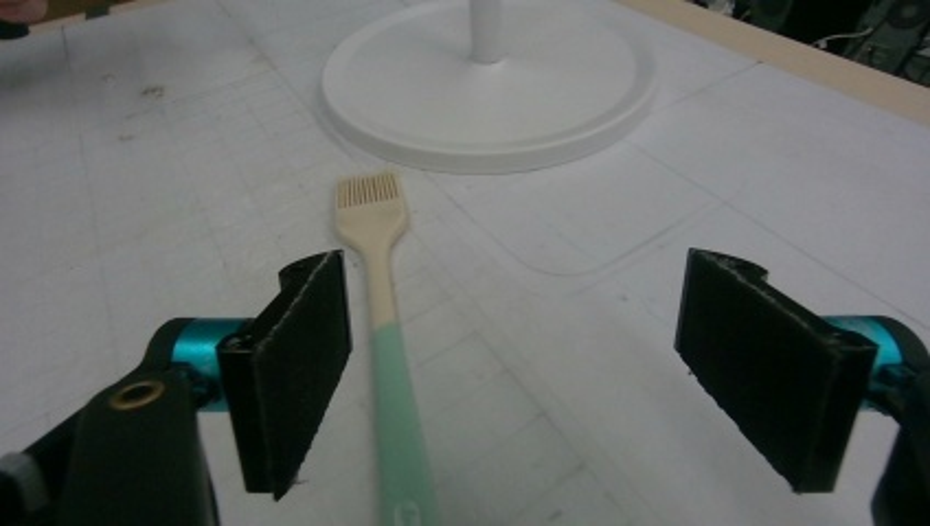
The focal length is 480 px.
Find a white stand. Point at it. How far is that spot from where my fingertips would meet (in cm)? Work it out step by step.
Where the fingertips would meet: at (502, 290), depth ~ 11.2 cm
White stand: at (485, 86), depth ~ 27.9 cm
Forward = object depth - fingertip depth = 27.9 - 11.2 = 16.7 cm
Right of the fingertips ~ 0.4 cm
Down from the fingertips ~ -10.9 cm
Total distance = sqrt(forward**2 + right**2 + down**2) = sqrt(16.7**2 + 0.4**2 + (-10.9)**2) = 19.9 cm
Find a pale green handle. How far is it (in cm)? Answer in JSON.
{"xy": [409, 496], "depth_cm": 13.6}
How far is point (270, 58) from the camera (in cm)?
34.6
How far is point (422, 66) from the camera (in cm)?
29.9
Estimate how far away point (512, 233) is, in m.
0.212
